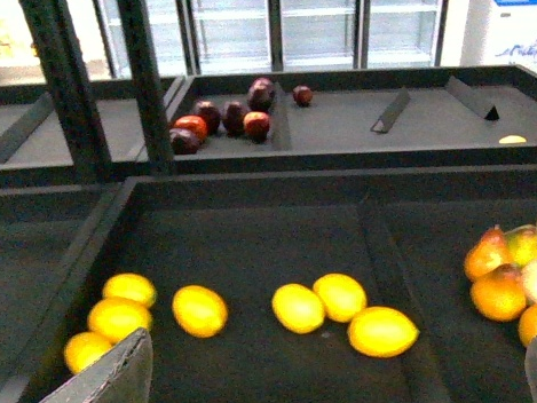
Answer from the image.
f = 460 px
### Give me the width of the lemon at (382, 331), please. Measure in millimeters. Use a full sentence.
To fit around the lemon at (382, 331), the fingers should spread 79 millimeters.

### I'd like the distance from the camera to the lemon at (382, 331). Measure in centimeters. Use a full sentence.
Seen from the camera, the lemon at (382, 331) lies at a depth of 60.8 centimeters.

